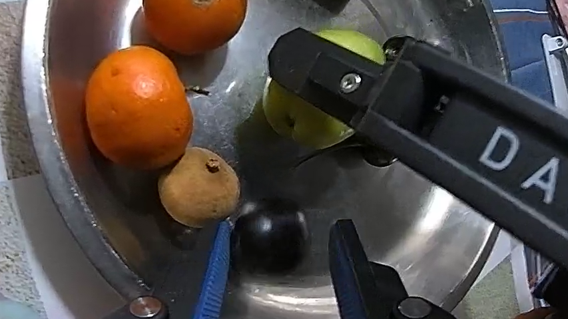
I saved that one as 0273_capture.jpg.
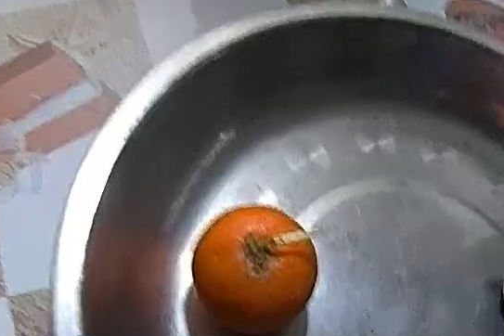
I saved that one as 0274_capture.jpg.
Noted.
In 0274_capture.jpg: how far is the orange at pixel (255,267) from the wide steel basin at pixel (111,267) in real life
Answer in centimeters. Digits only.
3.9
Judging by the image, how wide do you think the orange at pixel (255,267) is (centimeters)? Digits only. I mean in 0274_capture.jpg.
3.4
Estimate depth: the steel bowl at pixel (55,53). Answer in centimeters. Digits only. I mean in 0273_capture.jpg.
9.9
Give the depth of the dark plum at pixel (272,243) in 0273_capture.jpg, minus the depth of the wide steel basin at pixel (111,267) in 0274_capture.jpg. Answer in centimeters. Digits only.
-2.9
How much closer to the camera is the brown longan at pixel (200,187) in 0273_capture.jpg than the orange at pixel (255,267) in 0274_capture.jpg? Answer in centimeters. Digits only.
2.9
